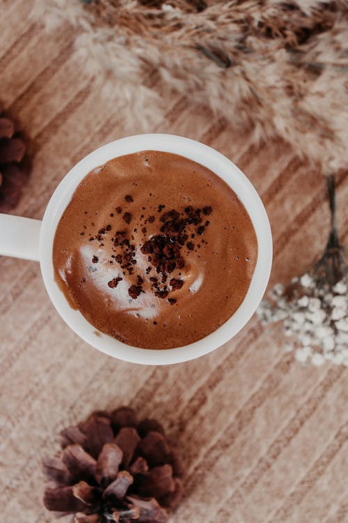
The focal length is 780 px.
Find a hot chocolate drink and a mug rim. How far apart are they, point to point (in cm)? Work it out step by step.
Hot chocolate drink: at (154, 249), depth ≈ 27.2 cm
Mug rim: at (195, 156), depth ≈ 28.2 cm
Gap across the image ≈ 3.7 cm
Depth gap = 28.2 - 27.2 = 1.0 cm
Total distance = √(gap across the image² + depth gap²) = √(3.7² + 1.0²) = 3.8 cm
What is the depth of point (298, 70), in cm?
32.5
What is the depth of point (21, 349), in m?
0.35
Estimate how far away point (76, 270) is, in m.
0.28
